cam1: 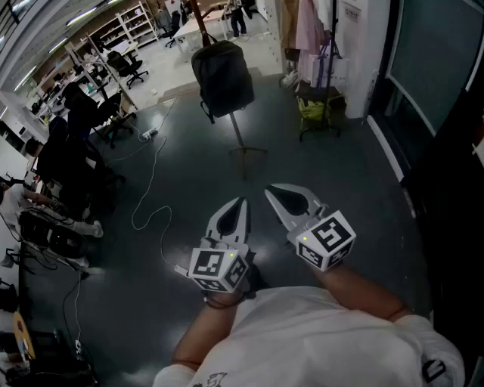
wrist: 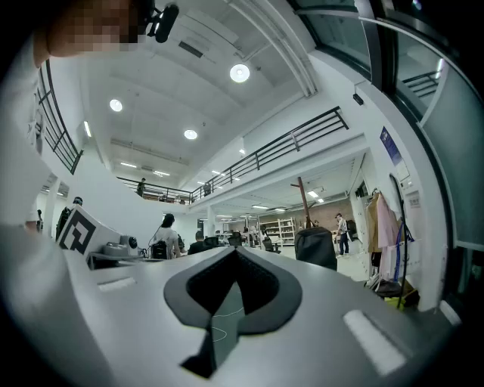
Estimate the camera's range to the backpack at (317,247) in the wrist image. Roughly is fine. approx. 0.7 metres
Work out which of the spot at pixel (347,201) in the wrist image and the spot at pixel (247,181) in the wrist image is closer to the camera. the spot at pixel (247,181) in the wrist image
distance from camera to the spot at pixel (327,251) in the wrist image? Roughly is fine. approx. 0.6 metres
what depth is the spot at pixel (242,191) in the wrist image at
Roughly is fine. approx. 3.7 metres
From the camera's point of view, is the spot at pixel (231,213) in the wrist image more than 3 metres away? yep
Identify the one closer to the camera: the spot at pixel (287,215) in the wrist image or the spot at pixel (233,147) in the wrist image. the spot at pixel (233,147) in the wrist image
